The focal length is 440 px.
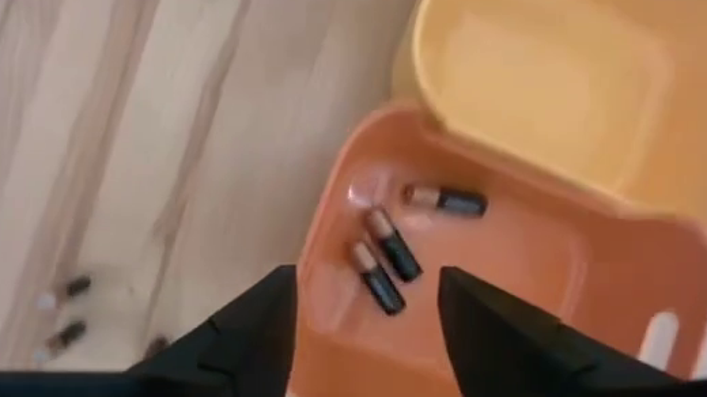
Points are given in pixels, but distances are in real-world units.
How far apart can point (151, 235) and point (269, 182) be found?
0.071 meters

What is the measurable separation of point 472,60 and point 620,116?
0.109m

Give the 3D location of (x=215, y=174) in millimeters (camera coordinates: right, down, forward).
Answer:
(-77, -13, 242)

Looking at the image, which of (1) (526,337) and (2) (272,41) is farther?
(2) (272,41)

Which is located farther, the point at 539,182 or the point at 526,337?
the point at 539,182

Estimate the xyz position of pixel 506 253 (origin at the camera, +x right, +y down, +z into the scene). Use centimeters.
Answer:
(9.4, 3.4, 27.7)

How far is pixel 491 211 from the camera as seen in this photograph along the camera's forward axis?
27.2cm

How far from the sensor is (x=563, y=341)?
69 millimetres

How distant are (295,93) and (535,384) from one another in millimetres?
213

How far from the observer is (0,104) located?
0.713 feet

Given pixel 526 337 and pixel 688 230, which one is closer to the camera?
pixel 526 337

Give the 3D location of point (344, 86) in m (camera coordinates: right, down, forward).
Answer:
(-0.006, -0.065, 0.258)

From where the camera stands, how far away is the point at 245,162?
246 millimetres

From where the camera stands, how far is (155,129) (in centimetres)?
23.5

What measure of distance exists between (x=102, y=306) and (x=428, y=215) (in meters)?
0.191

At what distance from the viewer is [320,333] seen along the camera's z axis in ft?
0.825

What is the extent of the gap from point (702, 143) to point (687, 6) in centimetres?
7.9

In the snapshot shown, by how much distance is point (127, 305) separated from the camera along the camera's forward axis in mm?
232

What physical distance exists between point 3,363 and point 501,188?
282 mm

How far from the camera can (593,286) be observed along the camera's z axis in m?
0.278

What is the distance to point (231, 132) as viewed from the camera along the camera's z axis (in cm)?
24.4
